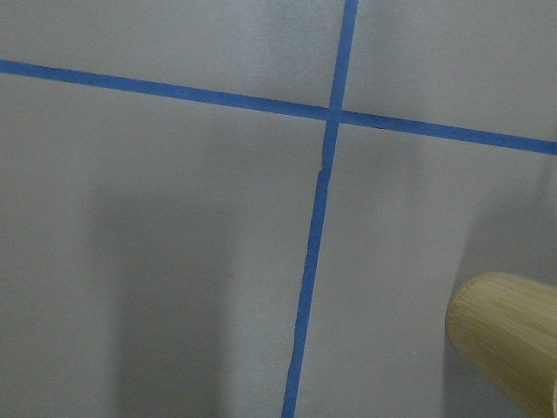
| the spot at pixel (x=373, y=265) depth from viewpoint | 32.5 centimeters |
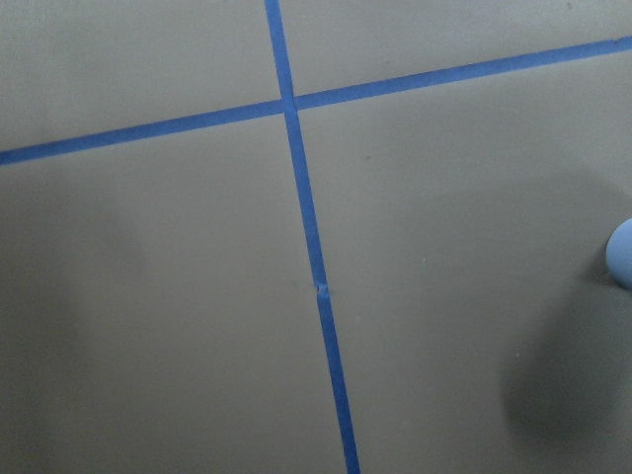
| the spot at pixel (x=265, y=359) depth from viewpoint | 34.4 centimeters |
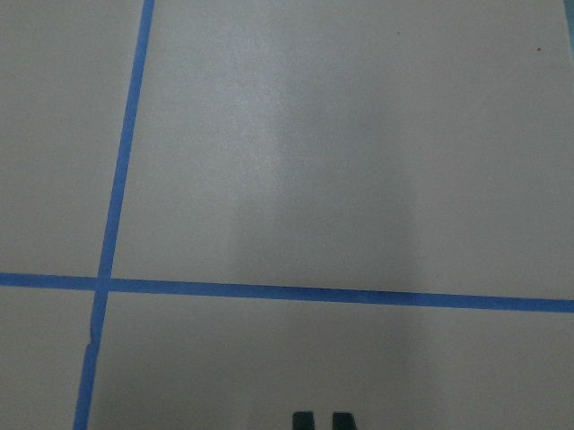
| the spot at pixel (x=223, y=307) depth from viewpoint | 31.9 centimeters |
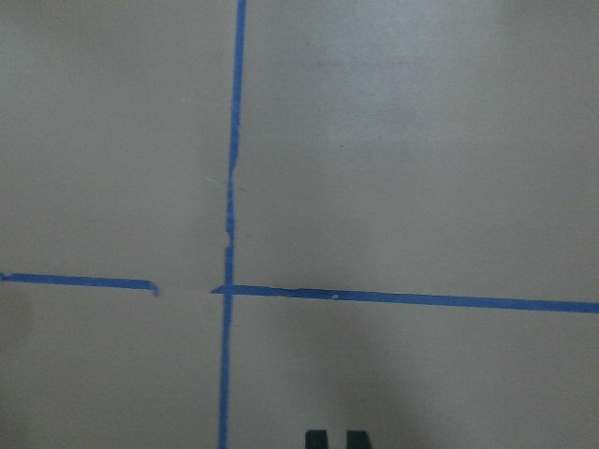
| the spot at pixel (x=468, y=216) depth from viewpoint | 43.2 centimeters |
